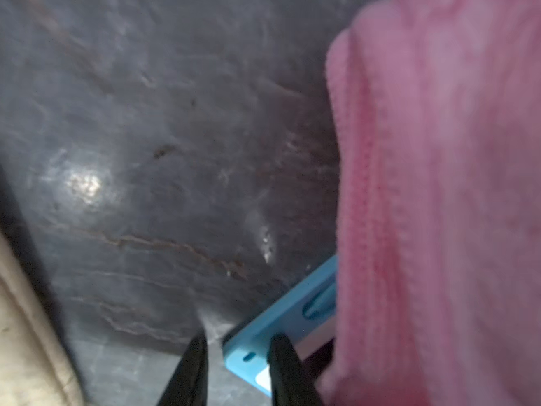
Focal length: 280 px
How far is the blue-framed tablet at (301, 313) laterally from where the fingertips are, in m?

right 0.023

